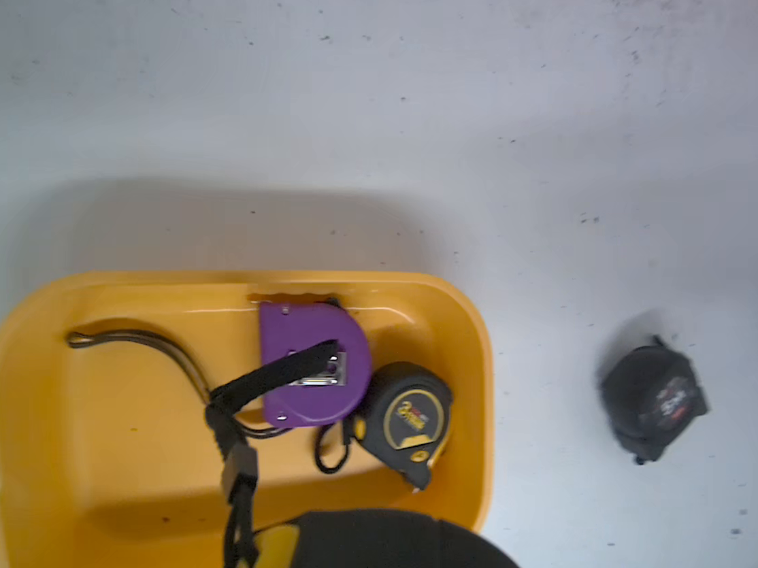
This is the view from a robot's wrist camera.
Question: The black tape measure near (655,401) width?
[A] 0.008 m
[B] 0.036 m
[C] 0.017 m
[D] 0.075 m
Answer: [D] 0.075 m

Question: Depth of the black tape measure near (655,401) from the viewer?
[A] 1.325 m
[B] 0.837 m
[C] 0.528 m
[D] 0.334 m
Answer: [D] 0.334 m

